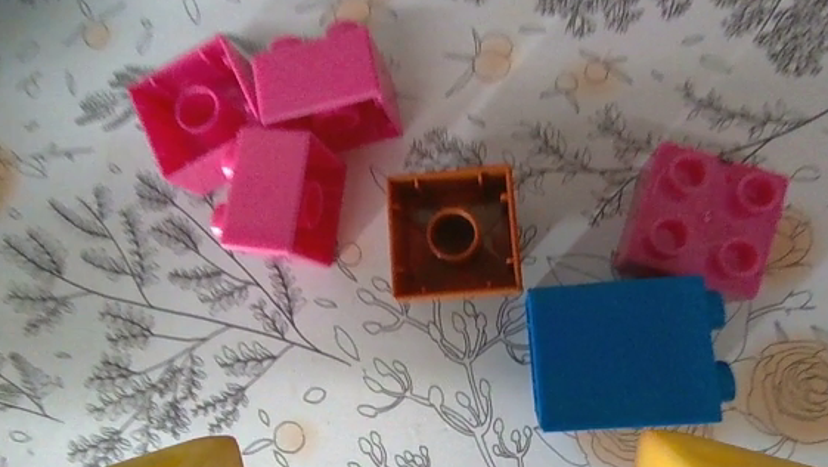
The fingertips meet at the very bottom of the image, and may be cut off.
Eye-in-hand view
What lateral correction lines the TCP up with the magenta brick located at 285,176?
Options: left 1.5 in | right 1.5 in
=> left 1.5 in
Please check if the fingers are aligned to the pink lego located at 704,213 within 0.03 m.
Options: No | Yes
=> No
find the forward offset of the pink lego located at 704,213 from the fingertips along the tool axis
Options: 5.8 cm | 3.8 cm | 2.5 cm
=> 5.8 cm
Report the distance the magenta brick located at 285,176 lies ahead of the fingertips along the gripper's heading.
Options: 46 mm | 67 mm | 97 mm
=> 67 mm
